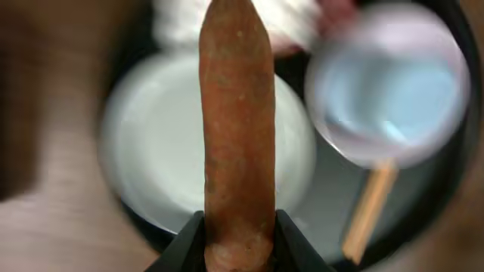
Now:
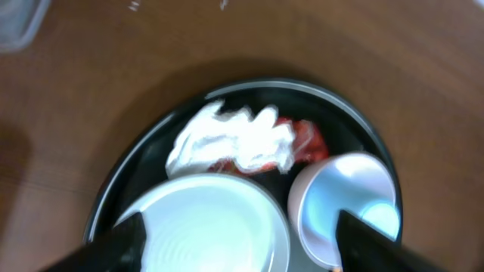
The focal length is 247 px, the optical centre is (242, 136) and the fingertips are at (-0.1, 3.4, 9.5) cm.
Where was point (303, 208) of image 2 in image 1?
[324, 100]
